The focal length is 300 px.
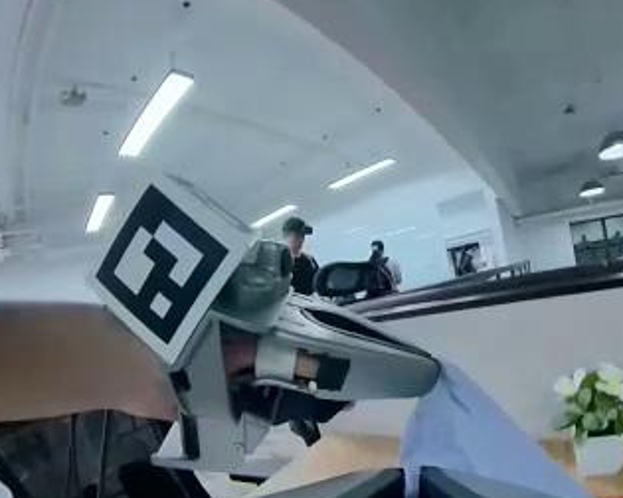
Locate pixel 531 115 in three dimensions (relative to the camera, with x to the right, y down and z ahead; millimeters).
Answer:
(2877, -2095, 3477)

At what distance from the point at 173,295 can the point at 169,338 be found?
0.86 inches

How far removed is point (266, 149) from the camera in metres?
4.943

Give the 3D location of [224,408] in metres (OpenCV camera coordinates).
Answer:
(-0.054, 0.086, 0.161)

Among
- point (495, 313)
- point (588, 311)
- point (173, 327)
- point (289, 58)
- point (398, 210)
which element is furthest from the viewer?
point (398, 210)

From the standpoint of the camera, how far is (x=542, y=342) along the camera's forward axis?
1.002 ft

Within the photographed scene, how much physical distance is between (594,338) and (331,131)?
15.970 feet

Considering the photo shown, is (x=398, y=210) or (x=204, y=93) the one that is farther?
(x=398, y=210)

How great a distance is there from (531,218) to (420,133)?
116.32 inches

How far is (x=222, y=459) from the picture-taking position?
17.0 centimetres

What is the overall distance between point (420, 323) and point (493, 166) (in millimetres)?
3352

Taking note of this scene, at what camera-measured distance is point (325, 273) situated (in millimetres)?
1155

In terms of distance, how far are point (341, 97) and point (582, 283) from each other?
4235 mm

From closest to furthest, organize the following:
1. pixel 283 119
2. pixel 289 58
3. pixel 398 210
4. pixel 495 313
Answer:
pixel 495 313, pixel 289 58, pixel 283 119, pixel 398 210

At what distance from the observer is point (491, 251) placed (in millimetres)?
4270

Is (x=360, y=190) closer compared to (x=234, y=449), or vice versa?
(x=234, y=449)

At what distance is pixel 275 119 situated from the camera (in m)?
4.266

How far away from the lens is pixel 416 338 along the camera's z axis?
1.439ft

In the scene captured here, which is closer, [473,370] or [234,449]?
[234,449]

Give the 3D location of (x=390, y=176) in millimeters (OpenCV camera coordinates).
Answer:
(1379, -1356, 5467)

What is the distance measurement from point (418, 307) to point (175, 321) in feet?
1.254

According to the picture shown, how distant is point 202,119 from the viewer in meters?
3.928

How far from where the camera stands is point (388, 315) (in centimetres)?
47.6
